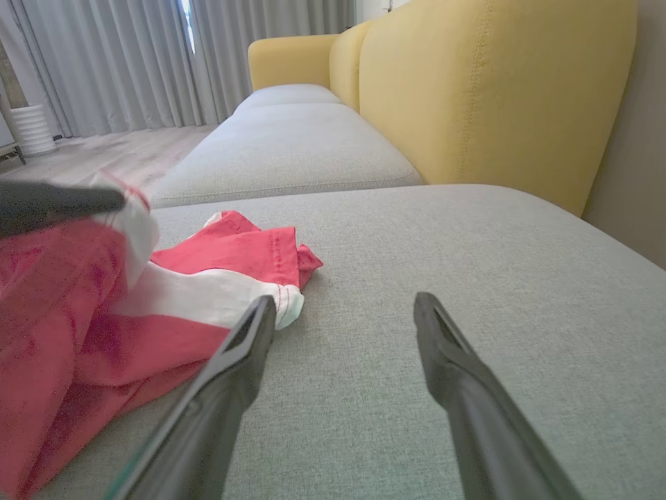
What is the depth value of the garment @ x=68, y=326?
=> Approximately 6.3 in.
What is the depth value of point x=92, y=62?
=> Approximately 127.9 in.
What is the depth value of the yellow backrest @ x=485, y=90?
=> Approximately 22.8 in.
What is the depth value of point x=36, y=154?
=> Approximately 110.1 in.
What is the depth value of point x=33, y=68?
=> Approximately 125.4 in.
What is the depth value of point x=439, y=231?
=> Approximately 14.1 in.
